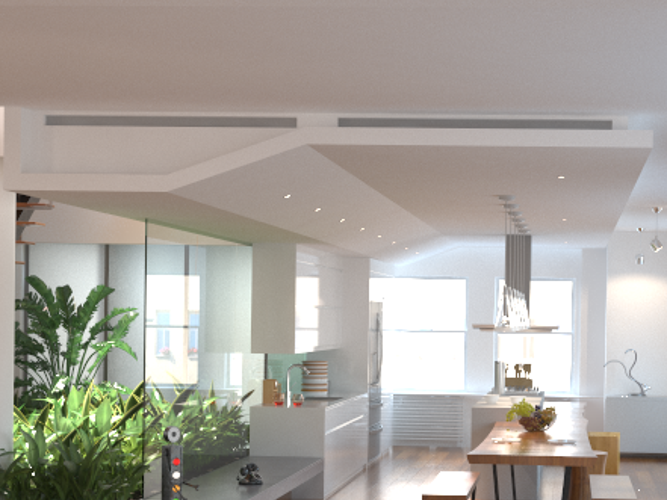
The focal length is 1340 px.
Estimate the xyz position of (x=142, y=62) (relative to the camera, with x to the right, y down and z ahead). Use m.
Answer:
(-0.81, -0.80, 5.98)

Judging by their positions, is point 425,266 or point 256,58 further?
point 425,266

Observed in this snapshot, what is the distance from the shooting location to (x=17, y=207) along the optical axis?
11.5 metres

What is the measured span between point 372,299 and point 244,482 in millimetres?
4993

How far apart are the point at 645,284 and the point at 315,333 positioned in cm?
495

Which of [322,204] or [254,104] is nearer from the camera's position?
[254,104]

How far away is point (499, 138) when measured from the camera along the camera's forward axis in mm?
6950

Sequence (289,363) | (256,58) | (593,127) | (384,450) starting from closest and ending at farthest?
(256,58), (593,127), (289,363), (384,450)

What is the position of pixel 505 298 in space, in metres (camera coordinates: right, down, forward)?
(1.25, 0.35, 9.68)

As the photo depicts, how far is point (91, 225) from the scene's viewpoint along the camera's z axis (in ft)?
42.6

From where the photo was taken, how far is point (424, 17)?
4.87 metres

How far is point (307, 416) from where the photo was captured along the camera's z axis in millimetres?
11954

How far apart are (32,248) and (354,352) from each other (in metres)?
3.48

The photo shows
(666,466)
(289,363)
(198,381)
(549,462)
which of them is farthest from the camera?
(666,466)

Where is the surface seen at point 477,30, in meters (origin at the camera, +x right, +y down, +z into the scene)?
(0.54, -0.82, 5.06)

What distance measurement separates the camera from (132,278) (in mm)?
12987

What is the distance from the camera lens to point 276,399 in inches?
482

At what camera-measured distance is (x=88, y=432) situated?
9472 millimetres

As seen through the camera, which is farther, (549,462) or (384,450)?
(384,450)

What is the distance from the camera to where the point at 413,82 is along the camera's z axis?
20.4 feet

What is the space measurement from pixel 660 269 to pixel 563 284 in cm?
137

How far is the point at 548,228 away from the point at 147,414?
528cm

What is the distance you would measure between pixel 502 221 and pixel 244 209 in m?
4.21
